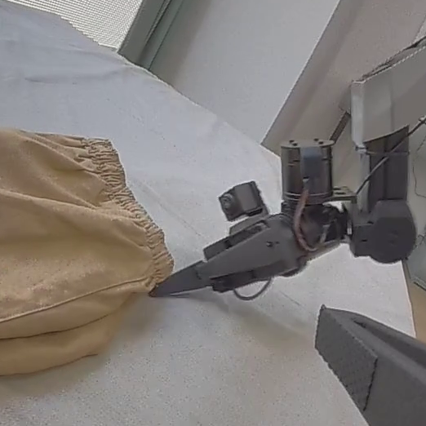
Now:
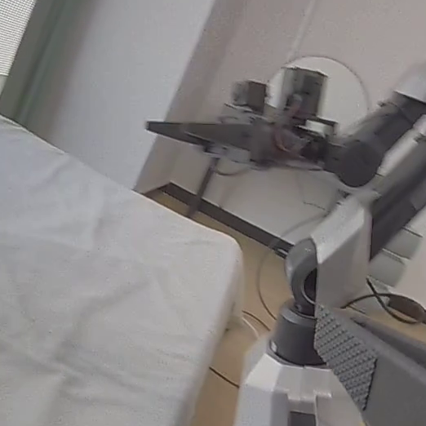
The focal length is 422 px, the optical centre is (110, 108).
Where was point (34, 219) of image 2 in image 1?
[221, 174]
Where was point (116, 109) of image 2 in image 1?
[241, 77]
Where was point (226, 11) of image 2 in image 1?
out of view
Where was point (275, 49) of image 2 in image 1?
[402, 32]
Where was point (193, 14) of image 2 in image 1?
out of view
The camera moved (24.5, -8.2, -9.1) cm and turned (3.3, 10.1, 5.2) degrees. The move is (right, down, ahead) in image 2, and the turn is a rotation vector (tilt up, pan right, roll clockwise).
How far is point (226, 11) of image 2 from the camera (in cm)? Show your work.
Match in image 1: out of view, so can't triangulate
Estimated depth ≈ 240.4 cm
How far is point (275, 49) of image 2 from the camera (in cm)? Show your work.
Match in image 1: (402, 32)
Lens distortion: too large to triangulate
Estimated depth ≈ 268.1 cm
